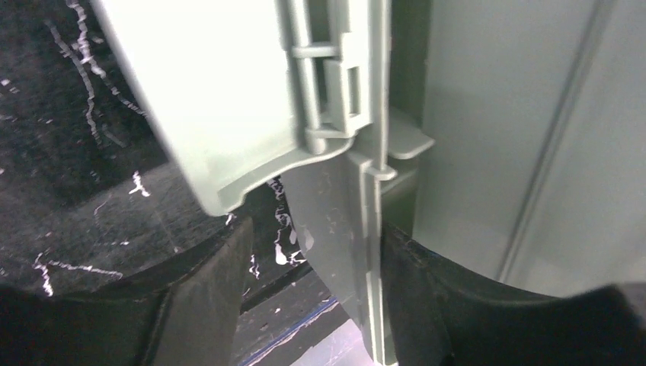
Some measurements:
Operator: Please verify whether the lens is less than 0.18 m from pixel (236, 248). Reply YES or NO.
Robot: YES
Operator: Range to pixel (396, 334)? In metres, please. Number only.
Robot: 0.117
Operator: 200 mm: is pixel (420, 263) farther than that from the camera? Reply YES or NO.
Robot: NO
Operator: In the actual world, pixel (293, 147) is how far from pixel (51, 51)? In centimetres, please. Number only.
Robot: 11.3
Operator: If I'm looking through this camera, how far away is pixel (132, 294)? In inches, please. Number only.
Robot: 2.5
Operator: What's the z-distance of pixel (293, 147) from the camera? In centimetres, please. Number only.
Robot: 9.9
